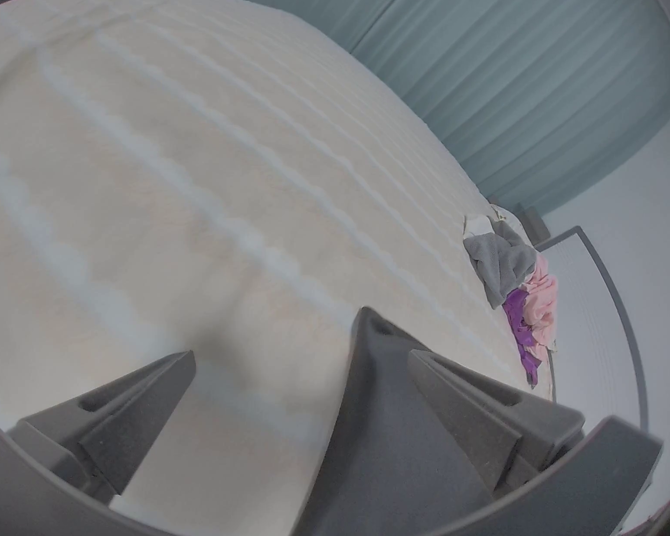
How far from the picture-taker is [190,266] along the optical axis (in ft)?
0.32

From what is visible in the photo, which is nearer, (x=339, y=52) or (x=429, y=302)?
(x=429, y=302)

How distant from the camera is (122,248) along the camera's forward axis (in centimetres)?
7.7

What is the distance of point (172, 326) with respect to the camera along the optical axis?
8.4cm

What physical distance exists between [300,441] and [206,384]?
0.188ft

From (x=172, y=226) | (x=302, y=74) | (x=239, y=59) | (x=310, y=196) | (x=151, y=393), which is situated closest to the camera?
(x=151, y=393)

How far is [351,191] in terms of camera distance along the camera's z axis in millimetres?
216

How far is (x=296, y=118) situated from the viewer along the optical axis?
21.3 centimetres

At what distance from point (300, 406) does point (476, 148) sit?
1680 mm

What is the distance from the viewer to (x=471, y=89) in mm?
981

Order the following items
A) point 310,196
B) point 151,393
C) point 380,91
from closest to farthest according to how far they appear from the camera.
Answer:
point 151,393
point 310,196
point 380,91

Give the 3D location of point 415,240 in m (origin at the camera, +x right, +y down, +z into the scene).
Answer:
(0.097, -0.031, 0.264)

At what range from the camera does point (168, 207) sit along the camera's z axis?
0.322 feet

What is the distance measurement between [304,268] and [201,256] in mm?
64

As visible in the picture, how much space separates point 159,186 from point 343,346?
147 millimetres

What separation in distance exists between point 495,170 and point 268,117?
5.486ft

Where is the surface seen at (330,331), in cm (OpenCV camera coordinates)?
(-0.2, 4.0, 13.9)

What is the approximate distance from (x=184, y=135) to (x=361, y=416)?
21.5 centimetres

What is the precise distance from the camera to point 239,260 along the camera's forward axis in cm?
11.7

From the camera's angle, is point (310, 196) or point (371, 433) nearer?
point (371, 433)

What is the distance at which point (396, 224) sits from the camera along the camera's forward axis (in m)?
0.25

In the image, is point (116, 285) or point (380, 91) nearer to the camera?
point (116, 285)

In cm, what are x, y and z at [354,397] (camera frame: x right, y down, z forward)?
(1.3, 7.7, 12.5)
